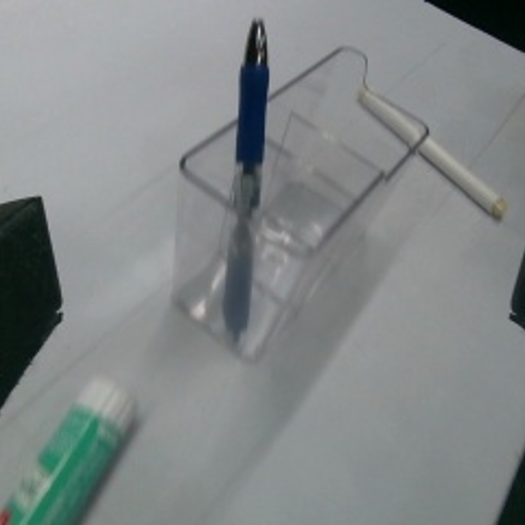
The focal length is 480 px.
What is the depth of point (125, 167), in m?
0.306
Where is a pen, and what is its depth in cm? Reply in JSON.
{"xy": [254, 71], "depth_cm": 17.8}
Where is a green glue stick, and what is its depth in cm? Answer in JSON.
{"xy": [49, 499], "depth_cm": 17.6}
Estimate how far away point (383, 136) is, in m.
0.255
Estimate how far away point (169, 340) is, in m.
0.246
